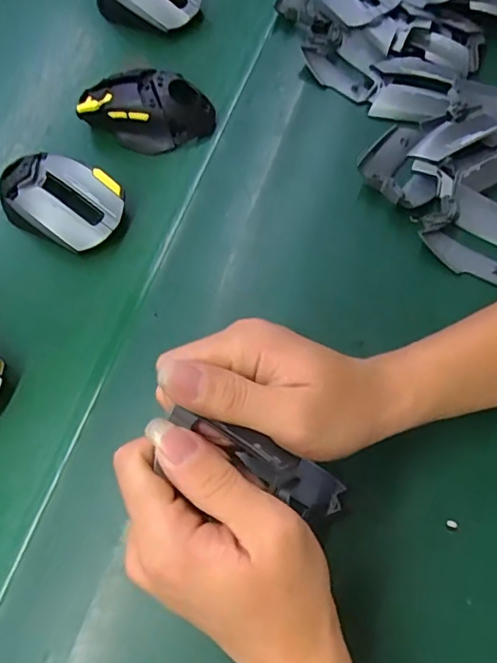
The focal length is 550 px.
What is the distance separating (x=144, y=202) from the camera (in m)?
0.440

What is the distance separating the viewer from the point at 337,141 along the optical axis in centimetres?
44.8

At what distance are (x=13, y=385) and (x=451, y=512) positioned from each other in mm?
295

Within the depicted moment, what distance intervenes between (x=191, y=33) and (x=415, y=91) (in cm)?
23.2

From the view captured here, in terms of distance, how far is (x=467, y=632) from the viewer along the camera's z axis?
0.302m

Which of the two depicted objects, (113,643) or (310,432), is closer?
(310,432)

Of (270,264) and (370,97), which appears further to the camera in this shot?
(370,97)

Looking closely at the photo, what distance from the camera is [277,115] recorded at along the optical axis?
46.1 centimetres

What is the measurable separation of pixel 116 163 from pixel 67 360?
0.605 feet

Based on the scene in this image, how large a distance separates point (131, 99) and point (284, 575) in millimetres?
382

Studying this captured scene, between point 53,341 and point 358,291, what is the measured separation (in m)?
0.219

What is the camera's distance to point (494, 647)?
29.9cm

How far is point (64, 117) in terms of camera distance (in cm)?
48.8

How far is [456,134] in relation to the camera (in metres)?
0.408

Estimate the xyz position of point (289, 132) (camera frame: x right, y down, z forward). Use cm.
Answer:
(3.4, -16.4, 45.1)

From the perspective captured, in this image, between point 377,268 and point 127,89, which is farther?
point 127,89

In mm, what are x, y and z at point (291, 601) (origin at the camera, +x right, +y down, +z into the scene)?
(16, 103, 211)

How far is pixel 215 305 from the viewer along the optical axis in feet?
1.295

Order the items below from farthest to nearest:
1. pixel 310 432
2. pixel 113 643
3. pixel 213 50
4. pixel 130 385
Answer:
1. pixel 213 50
2. pixel 130 385
3. pixel 113 643
4. pixel 310 432

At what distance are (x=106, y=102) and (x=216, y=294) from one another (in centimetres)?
19.6

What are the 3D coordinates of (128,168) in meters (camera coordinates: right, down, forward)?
(-0.101, -0.138, 0.461)

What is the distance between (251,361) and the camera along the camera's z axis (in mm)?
243

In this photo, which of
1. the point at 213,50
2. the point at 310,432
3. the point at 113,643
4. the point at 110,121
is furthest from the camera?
the point at 213,50
